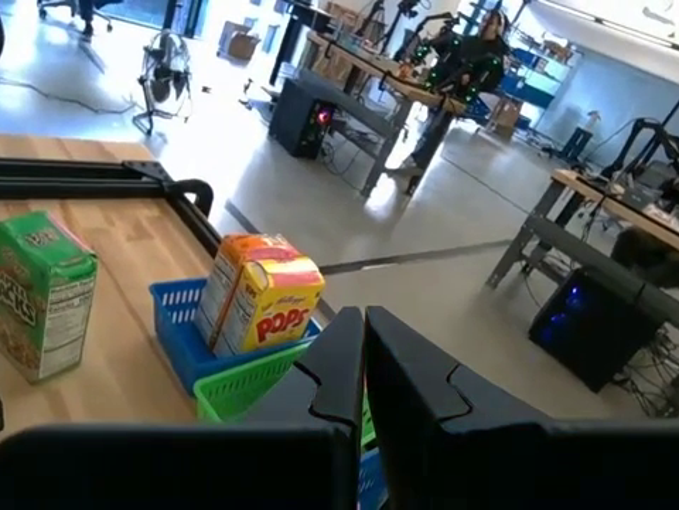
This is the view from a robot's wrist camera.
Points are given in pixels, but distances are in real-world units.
<question>How long would a straight line from the point at column 296, row 54 to the point at column 101, row 85 be?</question>
<answer>177 cm</answer>
<question>Quick one: depth of the point at column 101, row 85?</question>
<answer>321 cm</answer>
<question>Could you check if the point at column 505, row 138 is closer to the camera than 700 cm? Answer yes or no.</question>
<answer>yes</answer>
<question>Could you estimate how far the point at column 504, row 323 is from the camera?</question>
<answer>267 cm</answer>
<question>Tell me the distance from the camera to the point at column 306, row 95.</question>
<answer>341 cm</answer>
<question>the depth at the point at column 72, row 95?</question>
<answer>289 cm</answer>
